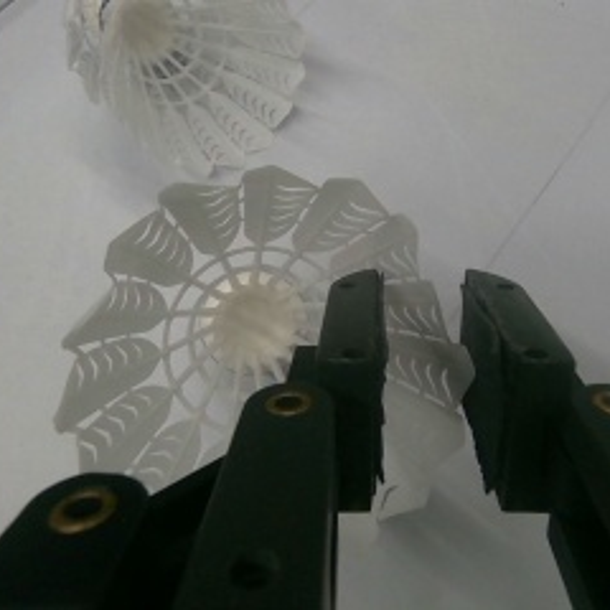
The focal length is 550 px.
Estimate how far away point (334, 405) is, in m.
0.077
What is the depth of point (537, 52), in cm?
18.7
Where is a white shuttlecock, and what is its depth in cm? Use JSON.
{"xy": [189, 64], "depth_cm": 19.9}
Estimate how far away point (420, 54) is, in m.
0.195
